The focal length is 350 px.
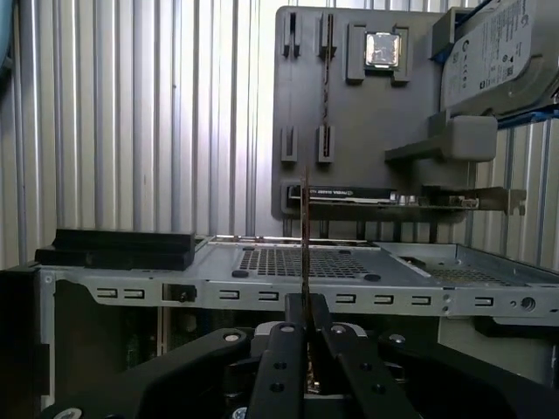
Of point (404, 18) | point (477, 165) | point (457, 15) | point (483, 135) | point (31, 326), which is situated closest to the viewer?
point (31, 326)

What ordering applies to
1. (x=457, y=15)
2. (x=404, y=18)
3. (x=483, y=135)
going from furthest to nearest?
(x=404, y=18), (x=457, y=15), (x=483, y=135)

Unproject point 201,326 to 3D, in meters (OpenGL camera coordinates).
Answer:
(-0.080, -0.114, -0.347)

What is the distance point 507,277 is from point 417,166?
0.134 metres

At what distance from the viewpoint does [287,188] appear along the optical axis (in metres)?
0.322

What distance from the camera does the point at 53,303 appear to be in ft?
0.647

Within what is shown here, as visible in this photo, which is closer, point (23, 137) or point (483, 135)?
point (483, 135)

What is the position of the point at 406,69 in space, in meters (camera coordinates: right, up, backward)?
(0.125, 0.143, -0.340)

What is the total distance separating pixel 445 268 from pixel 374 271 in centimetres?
11.5

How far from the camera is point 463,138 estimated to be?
0.219 m

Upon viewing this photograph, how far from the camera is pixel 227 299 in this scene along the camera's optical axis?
195 millimetres

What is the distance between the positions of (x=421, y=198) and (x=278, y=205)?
139 mm

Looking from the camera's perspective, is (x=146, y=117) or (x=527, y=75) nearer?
(x=527, y=75)

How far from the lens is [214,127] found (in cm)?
35.4

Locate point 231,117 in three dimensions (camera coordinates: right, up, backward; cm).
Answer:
(-5.1, 9.9, -35.4)

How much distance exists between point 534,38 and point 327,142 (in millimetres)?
170

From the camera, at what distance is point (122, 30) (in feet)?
1.129

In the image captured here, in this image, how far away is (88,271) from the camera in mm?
199

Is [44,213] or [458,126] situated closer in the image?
[458,126]

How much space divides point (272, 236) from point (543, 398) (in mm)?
287

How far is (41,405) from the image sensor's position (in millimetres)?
201

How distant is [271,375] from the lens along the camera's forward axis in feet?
0.288

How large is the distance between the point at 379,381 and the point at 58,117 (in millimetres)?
389
